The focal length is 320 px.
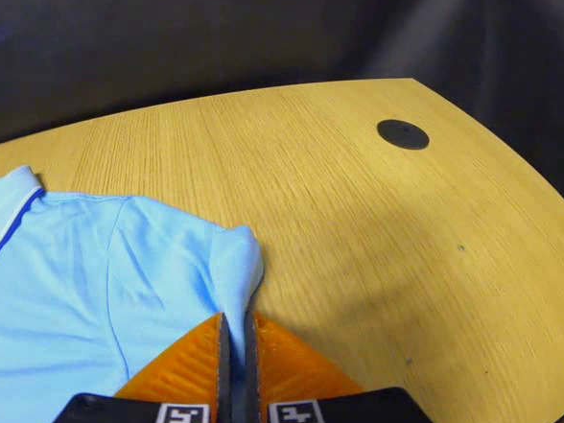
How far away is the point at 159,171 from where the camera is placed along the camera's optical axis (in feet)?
0.717

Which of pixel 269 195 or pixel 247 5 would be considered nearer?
pixel 269 195

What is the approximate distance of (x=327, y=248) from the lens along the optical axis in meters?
0.180

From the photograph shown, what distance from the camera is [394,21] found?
1.153ft

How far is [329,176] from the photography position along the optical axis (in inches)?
8.84

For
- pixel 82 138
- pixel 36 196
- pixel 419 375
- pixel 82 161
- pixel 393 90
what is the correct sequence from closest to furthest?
pixel 419 375
pixel 36 196
pixel 82 161
pixel 82 138
pixel 393 90

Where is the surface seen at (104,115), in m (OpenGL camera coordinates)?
(-0.201, 0.124, -0.291)

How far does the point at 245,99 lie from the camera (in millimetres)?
306

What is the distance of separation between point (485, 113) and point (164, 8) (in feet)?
2.296

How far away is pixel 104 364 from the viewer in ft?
0.404

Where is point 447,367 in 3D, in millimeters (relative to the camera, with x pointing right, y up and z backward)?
(94, -97, -128)

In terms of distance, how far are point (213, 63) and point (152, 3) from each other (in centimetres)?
10.9

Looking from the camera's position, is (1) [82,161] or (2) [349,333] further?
(1) [82,161]

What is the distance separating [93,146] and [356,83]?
0.316 m

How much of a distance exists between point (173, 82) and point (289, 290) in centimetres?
28.3

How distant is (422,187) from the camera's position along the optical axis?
0.221 m

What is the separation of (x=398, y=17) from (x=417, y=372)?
1.584ft

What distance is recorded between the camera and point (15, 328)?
0.122 meters

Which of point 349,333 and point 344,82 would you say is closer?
point 349,333

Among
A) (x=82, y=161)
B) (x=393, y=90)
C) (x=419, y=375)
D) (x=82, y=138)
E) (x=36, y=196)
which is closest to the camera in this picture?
(x=419, y=375)

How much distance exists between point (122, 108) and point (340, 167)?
0.832 feet

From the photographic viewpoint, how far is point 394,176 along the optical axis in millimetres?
228

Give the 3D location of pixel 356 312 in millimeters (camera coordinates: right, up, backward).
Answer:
(41, -61, -152)
